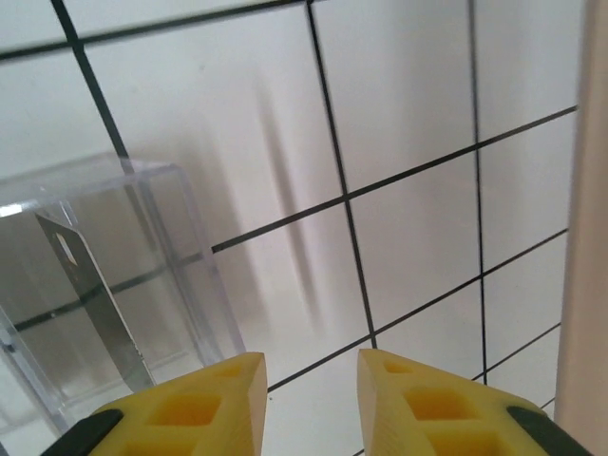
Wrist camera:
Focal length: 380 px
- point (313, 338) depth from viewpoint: 23.2 centimeters
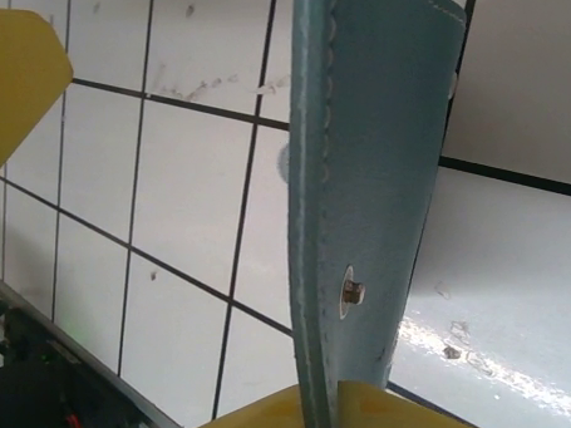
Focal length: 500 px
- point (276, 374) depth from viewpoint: 25.9 centimeters
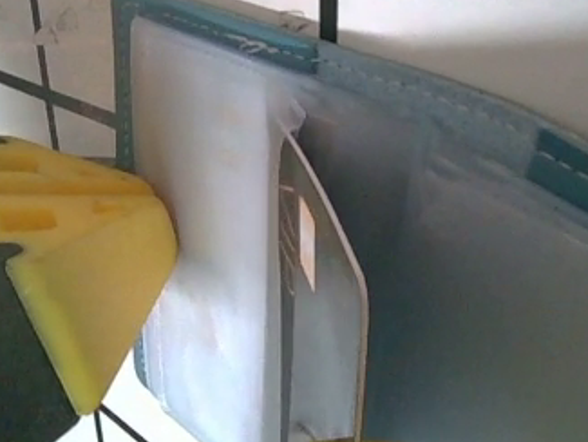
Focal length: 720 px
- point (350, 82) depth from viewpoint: 10.9 centimeters
